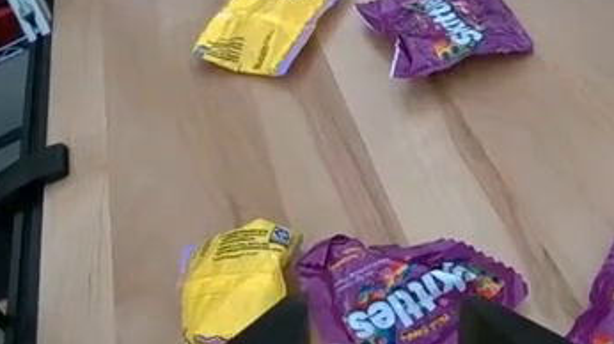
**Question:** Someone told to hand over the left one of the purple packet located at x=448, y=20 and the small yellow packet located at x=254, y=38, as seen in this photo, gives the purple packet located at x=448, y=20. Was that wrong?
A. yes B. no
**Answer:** A

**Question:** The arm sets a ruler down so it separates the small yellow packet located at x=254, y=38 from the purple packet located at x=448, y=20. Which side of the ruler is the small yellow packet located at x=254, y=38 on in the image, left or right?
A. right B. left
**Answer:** B

